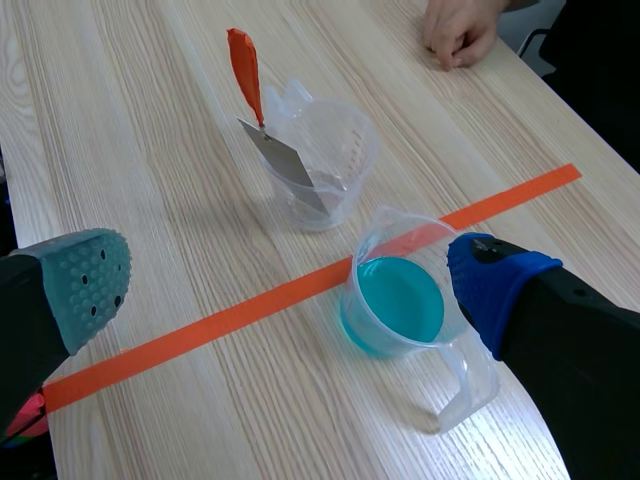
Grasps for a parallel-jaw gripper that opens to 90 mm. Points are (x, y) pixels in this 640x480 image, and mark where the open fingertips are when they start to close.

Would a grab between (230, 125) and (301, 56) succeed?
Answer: Yes

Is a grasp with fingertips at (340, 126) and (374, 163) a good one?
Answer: No

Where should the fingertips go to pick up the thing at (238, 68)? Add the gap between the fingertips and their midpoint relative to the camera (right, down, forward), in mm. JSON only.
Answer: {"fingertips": [[237, 107], [301, 66]], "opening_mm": 45, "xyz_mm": [-28, -78, 200]}

